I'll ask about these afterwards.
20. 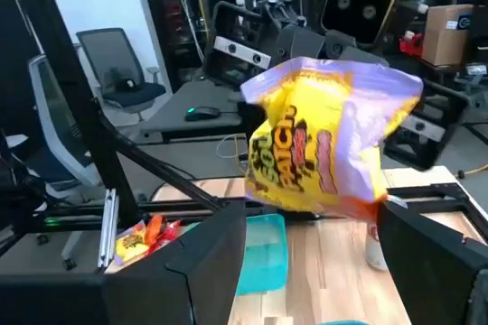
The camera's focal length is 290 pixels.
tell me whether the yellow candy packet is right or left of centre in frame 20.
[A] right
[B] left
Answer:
[A] right
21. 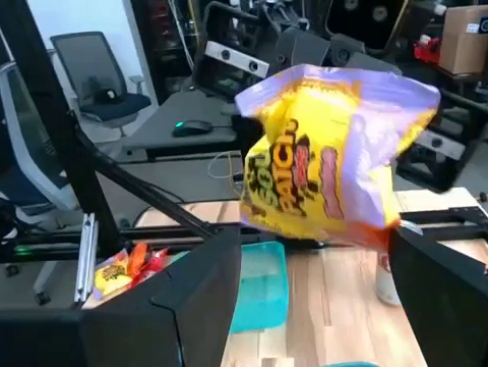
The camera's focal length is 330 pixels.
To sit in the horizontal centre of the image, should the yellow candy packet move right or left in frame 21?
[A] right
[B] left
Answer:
[B] left
